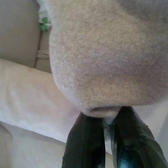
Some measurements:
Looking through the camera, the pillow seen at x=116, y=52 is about 0.05 m away.
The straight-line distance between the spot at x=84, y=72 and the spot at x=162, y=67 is 0.03 m.
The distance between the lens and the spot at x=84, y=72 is 0.06 m.
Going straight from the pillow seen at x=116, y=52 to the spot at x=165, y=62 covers 0.02 m.
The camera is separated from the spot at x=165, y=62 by 0.05 m.
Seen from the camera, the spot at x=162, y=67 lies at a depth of 0.05 m.
